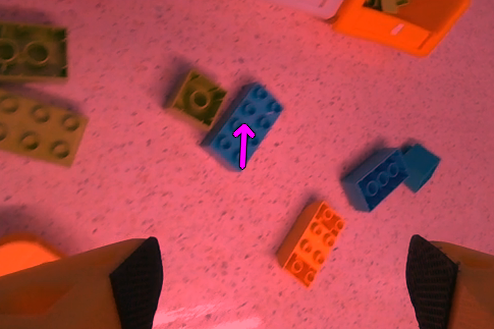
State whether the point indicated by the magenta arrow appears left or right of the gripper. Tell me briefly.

The answer is left.

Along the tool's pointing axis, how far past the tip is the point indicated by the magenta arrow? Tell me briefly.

Something like 0.189 m.

